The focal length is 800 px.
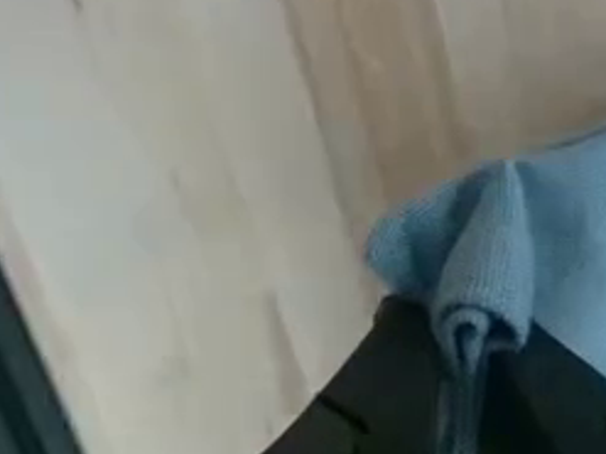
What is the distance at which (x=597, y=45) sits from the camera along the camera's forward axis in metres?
0.133

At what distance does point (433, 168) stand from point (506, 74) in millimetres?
22

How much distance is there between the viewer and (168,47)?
148mm

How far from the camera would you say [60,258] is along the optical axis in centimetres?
16.8

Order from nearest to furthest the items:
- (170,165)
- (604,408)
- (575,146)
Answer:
(604,408), (575,146), (170,165)

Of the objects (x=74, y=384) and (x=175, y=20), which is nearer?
(x=175, y=20)

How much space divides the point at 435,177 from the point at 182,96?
0.049 m

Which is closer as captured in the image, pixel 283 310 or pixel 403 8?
pixel 403 8

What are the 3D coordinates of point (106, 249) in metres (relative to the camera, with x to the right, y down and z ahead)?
(-0.038, 0.004, 0.165)

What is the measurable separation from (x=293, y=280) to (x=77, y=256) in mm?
44

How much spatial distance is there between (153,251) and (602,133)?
3.49 inches

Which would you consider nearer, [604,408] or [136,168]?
[604,408]

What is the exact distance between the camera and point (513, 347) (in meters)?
0.086

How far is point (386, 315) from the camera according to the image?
9.9cm

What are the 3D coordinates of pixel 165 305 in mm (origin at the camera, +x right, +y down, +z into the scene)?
(-27, 16, 167)

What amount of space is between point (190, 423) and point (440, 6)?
10.2cm

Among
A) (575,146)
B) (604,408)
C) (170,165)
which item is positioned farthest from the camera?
(170,165)

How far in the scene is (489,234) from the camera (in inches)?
4.05

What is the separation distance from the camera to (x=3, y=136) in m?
0.160

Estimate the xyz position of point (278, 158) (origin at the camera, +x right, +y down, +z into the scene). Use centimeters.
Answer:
(-0.4, -1.3, 15.1)

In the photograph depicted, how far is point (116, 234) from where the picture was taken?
16.3cm

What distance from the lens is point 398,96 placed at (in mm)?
143

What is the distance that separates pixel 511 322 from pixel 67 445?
0.420 ft
